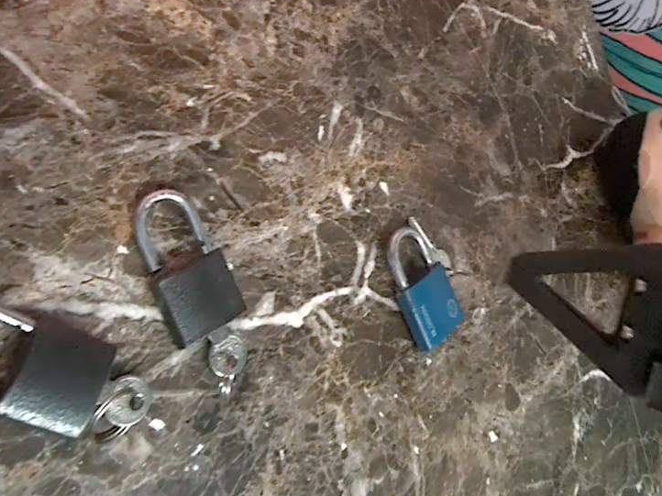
In a horizontally flipped, selfie-style version of this photo, is the black padlock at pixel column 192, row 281 on the left or right?
Right.

Which side border of the image, right or left, has more space between it and the black padlock?
Right.

